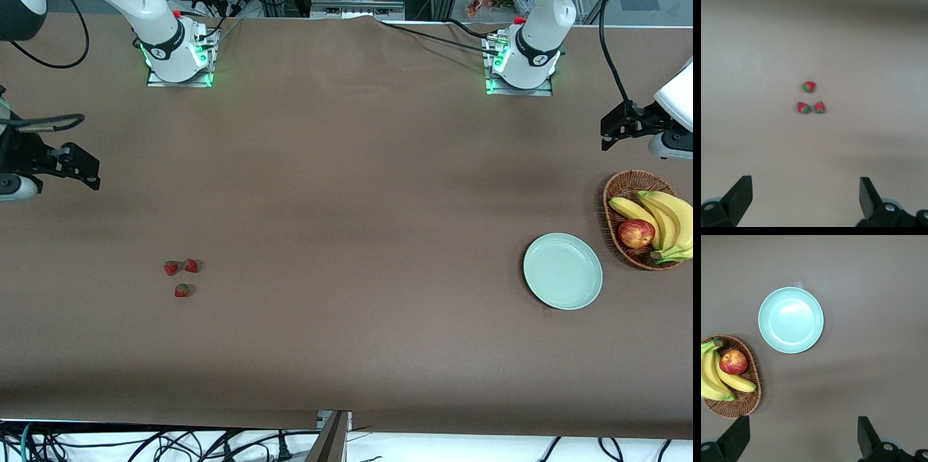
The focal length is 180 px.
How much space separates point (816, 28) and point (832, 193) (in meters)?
0.515

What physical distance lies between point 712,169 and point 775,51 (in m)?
0.425

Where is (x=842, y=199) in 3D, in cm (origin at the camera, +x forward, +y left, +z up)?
(59.1, -9.3, -28.1)

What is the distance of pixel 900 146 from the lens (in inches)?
22.27

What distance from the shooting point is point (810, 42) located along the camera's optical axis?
0.539 m

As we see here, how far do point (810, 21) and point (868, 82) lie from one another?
0.249m

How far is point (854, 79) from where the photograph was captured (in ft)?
1.799

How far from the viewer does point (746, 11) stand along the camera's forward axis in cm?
53.5

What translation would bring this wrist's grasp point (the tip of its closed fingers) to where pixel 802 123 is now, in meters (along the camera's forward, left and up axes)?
(0.405, 0.031, 0.030)

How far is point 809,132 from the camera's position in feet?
1.874

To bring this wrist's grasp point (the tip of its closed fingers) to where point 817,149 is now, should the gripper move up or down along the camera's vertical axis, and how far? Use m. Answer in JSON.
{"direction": "down", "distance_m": 0.052}

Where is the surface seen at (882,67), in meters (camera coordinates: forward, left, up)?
(0.541, -0.203, 0.138)

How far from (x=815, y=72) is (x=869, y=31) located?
0.198 metres

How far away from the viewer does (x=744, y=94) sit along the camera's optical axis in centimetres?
56.3

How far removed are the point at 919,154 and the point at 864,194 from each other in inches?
21.02

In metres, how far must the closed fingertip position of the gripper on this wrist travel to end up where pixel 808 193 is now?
0.472

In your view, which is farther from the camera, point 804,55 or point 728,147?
point 728,147

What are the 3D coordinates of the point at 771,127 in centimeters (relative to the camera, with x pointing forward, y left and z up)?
(57.3, 13.4, -4.2)

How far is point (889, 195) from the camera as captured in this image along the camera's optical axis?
0.584m

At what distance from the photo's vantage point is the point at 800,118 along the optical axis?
0.567 meters

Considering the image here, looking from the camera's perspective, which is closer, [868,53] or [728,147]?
[868,53]

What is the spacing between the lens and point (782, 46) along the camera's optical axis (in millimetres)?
543

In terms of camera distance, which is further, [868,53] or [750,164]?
[750,164]

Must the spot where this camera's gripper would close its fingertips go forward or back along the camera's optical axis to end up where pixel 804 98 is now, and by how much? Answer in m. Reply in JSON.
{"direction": "forward", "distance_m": 0.396}

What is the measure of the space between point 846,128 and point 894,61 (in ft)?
0.812
